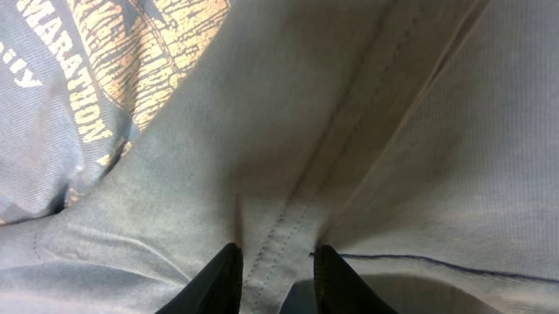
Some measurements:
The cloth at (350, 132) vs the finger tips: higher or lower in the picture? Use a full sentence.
In the picture, the cloth at (350, 132) appears higher than the finger tips.
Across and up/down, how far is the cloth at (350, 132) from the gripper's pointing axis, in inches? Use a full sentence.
In the gripper's frame, pointing the fingers straight at the cloth at (350, 132) calls for a shift of 0.9 in to the right and 1.7 in up.
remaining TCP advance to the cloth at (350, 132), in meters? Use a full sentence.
The axial distance from the jaws to the cloth at (350, 132) is 0.006 m.
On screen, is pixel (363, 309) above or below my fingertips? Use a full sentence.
In the picture, pixel (363, 309) is below the fingertips.
